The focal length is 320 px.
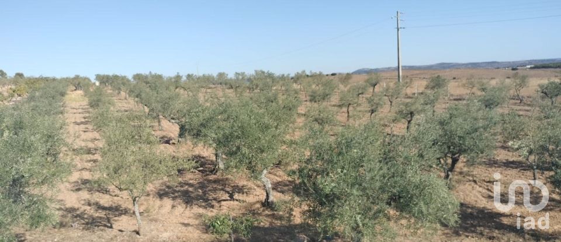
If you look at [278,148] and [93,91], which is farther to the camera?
[93,91]

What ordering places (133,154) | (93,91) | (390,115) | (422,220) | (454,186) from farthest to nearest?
(93,91)
(390,115)
(454,186)
(133,154)
(422,220)

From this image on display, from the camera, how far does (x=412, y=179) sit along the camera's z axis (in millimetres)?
12234

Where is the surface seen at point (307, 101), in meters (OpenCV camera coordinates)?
(5.82, -4.35, 71.00)

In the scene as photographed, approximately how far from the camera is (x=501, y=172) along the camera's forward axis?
83.0ft

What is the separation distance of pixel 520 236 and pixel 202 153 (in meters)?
26.0

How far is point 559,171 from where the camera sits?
16344mm

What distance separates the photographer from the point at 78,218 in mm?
19094

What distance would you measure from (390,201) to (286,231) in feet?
23.6

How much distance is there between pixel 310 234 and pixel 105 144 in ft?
41.7

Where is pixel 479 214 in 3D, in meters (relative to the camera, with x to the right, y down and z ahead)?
(12.17, 5.75, 19.84)

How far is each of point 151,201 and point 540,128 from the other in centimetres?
2608

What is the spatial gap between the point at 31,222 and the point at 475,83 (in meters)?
72.5

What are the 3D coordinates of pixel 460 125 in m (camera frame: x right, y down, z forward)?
(11.04, 0.29, 19.88)

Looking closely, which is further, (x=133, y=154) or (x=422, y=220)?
(x=133, y=154)

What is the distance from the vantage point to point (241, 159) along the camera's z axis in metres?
19.5

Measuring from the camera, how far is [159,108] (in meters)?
33.7

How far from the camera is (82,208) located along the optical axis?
20516mm

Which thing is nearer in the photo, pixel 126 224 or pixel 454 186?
pixel 126 224

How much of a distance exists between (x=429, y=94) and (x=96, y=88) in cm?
4938

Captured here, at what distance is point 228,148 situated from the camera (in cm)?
2028

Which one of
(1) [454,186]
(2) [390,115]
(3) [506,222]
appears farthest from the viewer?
(2) [390,115]

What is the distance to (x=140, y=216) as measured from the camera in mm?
19734
